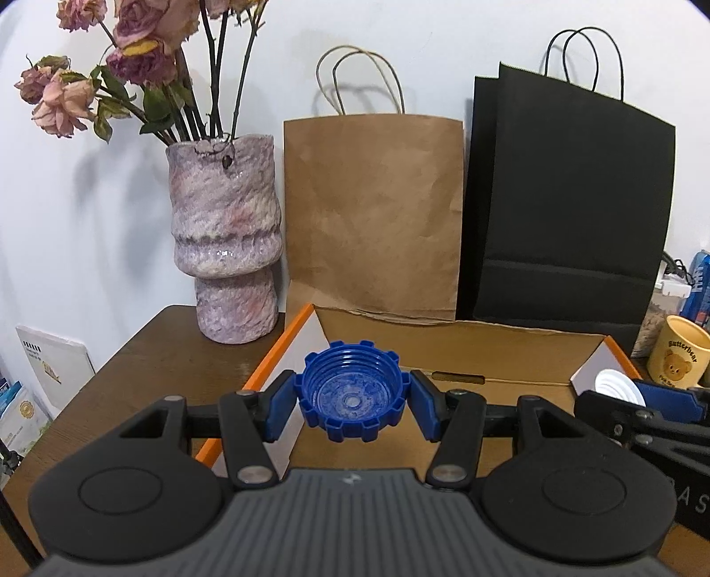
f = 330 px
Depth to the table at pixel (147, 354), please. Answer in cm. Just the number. 35.7
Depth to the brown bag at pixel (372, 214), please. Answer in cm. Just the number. 35.3
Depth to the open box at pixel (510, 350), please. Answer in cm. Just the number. 31.5
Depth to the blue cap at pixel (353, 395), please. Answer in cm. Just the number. 14.8
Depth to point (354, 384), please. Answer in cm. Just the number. 15.3
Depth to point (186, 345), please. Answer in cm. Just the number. 38.2
